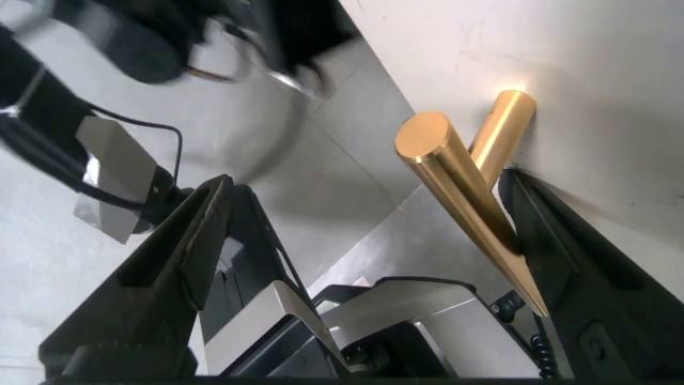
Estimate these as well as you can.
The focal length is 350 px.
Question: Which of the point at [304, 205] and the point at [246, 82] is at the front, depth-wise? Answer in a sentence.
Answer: I'd say the point at [246, 82].

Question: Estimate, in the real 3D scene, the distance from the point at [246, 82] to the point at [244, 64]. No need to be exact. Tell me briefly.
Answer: Straight line: 3 cm.

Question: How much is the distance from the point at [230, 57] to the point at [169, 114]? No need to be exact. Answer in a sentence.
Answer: I'd say 13 cm.

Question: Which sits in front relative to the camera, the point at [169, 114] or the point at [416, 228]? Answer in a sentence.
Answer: That would be the point at [169, 114].

